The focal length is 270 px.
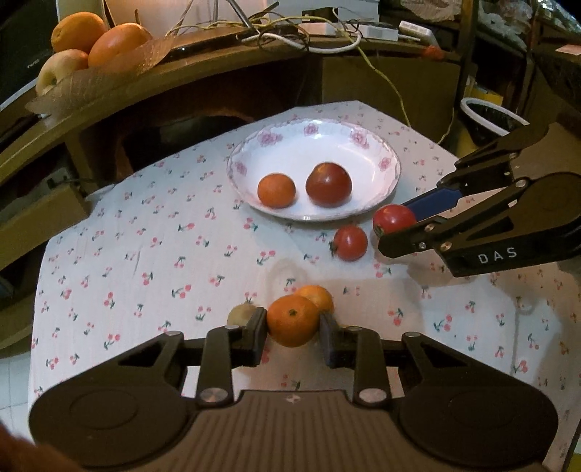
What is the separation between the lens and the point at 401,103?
0.472 metres

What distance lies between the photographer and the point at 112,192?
30.6cm

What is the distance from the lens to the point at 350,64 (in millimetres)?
384

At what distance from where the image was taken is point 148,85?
0.824ft

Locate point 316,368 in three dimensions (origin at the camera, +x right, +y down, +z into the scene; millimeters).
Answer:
(17, 80, 171)

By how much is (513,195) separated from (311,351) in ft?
0.523

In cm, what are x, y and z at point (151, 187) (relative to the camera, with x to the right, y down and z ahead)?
(-18.1, -8.2, 30.8)

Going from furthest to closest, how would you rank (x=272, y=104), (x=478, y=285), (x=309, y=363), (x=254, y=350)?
1. (x=272, y=104)
2. (x=478, y=285)
3. (x=309, y=363)
4. (x=254, y=350)

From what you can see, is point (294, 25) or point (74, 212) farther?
point (294, 25)

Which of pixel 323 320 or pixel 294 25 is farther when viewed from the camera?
pixel 294 25

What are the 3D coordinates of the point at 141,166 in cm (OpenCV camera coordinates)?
(-24.2, -13.7, 36.8)

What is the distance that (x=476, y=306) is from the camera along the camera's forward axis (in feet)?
0.612

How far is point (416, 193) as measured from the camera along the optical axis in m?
0.274

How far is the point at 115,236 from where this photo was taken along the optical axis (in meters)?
0.258

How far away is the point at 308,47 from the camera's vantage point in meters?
0.310

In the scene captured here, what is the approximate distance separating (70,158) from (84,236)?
4.89 inches

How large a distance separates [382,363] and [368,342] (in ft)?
0.063

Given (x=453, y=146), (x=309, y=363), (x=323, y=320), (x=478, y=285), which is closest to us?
(x=323, y=320)

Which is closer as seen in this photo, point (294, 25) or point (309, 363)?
point (309, 363)

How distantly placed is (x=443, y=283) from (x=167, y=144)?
1.500 feet

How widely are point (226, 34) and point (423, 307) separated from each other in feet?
1.639

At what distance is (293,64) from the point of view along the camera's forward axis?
0.420m

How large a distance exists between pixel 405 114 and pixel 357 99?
0.127m
